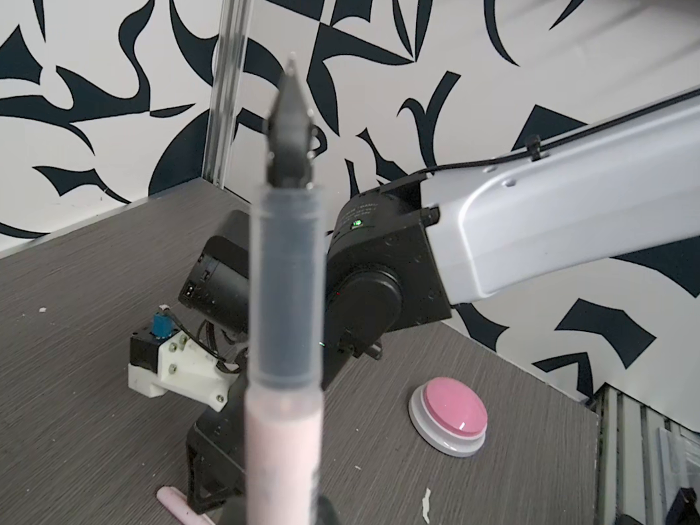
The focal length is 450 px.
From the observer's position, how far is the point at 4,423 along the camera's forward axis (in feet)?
1.159

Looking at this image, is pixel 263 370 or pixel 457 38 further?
pixel 457 38

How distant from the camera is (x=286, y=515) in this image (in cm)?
6.6

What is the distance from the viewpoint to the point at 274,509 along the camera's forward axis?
6.5cm

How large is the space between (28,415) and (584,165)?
1.514ft

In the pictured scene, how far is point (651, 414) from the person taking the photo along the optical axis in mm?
681

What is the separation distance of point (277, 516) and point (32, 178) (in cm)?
63.8

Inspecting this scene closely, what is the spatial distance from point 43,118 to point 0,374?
31.0cm

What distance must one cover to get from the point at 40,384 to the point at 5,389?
3.0cm

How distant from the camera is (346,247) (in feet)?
0.801

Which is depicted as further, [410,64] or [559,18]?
[410,64]

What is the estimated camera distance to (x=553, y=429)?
0.593 meters

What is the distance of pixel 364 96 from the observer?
0.697m

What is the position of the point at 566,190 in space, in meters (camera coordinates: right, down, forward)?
(0.096, -0.031, 0.227)

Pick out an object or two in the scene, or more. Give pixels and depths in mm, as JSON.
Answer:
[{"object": "pink pen", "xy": [284, 443], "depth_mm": 62}]

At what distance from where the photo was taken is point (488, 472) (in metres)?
0.507

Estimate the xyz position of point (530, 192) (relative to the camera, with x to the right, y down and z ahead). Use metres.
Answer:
(0.082, -0.031, 0.229)

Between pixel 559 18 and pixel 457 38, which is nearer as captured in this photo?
pixel 559 18
